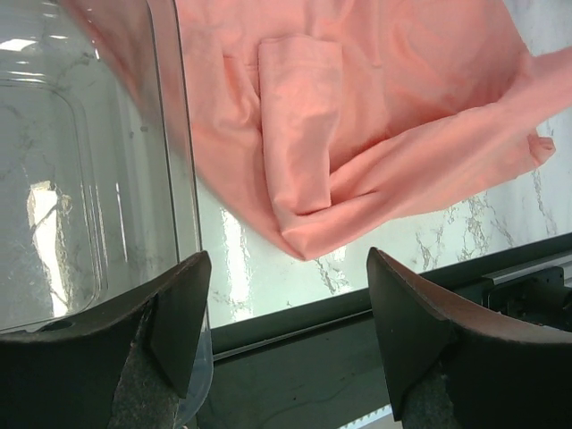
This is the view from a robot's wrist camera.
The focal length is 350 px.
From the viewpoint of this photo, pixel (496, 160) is 447 mm away.
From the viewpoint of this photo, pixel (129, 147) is 283 mm away.
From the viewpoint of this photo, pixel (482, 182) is 455 mm away.
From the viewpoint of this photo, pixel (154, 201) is 294 mm away.
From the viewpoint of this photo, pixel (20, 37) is 247 mm away.
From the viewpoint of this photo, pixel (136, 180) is 287 mm away.
